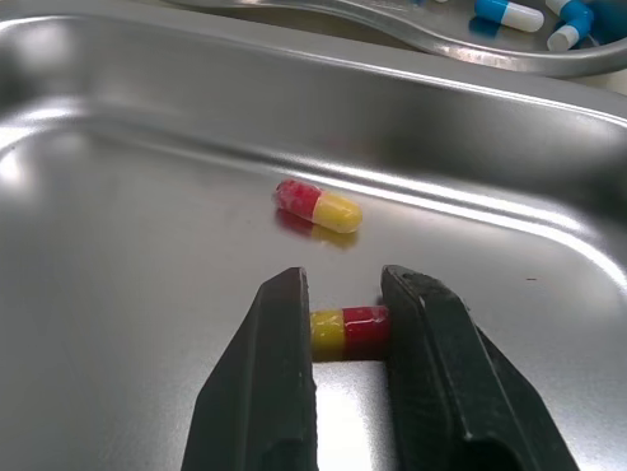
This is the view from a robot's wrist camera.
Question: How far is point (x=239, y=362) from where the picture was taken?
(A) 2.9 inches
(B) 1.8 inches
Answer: A

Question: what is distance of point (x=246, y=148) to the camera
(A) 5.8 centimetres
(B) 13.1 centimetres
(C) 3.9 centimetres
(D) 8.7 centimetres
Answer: B

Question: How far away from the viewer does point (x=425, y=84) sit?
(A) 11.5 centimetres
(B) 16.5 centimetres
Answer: A

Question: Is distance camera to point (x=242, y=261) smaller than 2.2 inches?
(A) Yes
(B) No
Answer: B

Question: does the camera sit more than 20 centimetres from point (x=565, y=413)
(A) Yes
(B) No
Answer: B

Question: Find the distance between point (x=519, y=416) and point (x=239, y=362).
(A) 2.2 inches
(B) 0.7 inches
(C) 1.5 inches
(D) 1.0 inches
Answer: C

